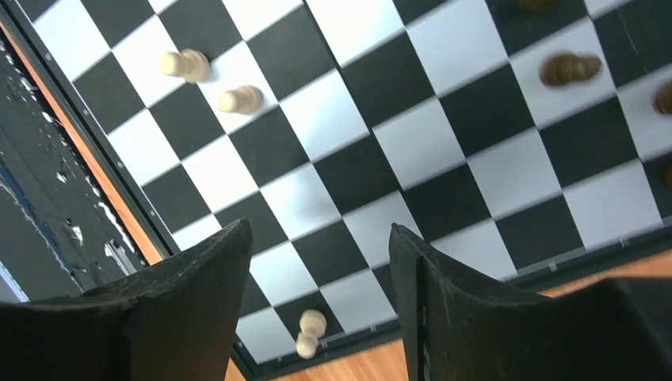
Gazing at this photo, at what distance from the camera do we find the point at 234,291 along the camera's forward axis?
12.4 centimetres

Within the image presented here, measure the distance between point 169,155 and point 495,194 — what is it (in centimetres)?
18.4

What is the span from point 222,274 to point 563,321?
0.095 meters

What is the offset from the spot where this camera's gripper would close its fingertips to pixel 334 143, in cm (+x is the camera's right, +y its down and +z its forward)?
(0.7, -4.2, 3.2)

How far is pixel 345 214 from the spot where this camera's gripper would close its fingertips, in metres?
0.045

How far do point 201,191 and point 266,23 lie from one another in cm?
10.2

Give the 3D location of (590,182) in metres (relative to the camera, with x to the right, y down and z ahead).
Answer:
(0.128, -0.003, 0.166)

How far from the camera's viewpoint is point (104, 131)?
20.3cm

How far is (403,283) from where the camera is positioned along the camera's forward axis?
0.116 m

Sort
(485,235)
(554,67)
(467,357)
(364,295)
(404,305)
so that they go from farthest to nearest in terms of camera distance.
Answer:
1. (364,295)
2. (485,235)
3. (554,67)
4. (404,305)
5. (467,357)

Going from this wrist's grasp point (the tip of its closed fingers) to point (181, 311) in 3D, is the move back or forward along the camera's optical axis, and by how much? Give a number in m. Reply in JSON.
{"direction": "back", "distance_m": 0.068}

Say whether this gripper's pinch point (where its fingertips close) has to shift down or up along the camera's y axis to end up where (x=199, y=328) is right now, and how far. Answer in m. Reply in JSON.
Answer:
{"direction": "down", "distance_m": 0.020}

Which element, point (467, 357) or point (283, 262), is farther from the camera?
point (283, 262)

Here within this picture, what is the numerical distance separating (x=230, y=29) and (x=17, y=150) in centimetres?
19.6

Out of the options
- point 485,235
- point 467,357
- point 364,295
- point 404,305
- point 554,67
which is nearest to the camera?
point 467,357

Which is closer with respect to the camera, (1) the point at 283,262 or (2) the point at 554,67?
(2) the point at 554,67

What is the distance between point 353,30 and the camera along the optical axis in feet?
0.538

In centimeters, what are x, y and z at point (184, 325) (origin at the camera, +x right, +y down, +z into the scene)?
(-3.6, 3.4, 8.3)

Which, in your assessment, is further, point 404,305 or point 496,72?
point 496,72

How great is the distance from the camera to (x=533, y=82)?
6.21 inches

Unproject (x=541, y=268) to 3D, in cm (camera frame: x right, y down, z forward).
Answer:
(11.3, 4.3, 18.3)

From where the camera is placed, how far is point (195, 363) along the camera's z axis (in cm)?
9.0

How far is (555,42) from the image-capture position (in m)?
0.152

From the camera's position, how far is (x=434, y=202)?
182 mm

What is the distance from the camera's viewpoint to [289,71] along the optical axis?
0.175 metres

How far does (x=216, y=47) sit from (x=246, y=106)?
38mm

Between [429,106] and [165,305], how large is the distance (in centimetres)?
14.3
